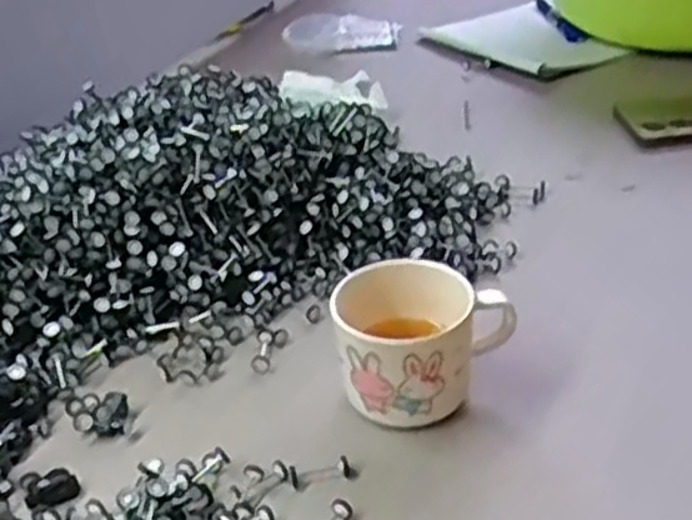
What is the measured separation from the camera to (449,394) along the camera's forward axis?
46.9cm

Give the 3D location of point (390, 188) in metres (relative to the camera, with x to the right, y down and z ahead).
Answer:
(0.030, -0.049, 0.621)

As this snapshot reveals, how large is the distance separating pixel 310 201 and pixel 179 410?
17.7cm

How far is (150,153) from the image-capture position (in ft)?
1.871

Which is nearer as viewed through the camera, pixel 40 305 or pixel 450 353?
pixel 450 353

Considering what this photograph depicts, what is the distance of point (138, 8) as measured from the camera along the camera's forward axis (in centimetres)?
115.3

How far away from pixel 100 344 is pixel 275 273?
119mm

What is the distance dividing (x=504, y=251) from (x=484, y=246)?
0.54 inches

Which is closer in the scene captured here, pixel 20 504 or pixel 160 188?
pixel 20 504

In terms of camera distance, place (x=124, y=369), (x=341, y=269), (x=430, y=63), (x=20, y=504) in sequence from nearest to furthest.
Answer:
(x=20, y=504) → (x=124, y=369) → (x=341, y=269) → (x=430, y=63)

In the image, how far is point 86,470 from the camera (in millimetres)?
471

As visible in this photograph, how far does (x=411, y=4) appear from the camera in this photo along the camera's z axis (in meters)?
1.098

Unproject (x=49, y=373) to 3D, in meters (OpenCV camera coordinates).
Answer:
(-0.172, 0.066, 0.528)

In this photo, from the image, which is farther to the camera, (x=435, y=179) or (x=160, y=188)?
(x=435, y=179)

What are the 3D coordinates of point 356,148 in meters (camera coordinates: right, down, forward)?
(0.007, -0.078, 0.637)

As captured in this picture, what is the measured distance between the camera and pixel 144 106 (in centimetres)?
60.9

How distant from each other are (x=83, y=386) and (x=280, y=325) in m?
0.123

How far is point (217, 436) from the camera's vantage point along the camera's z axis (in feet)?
1.604

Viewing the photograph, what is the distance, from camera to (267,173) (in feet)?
1.968

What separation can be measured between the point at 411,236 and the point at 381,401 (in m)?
0.154

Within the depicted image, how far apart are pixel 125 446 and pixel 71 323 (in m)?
0.096

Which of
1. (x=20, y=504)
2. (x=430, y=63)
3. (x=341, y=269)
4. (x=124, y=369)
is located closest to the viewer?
(x=20, y=504)

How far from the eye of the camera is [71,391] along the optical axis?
0.521 meters
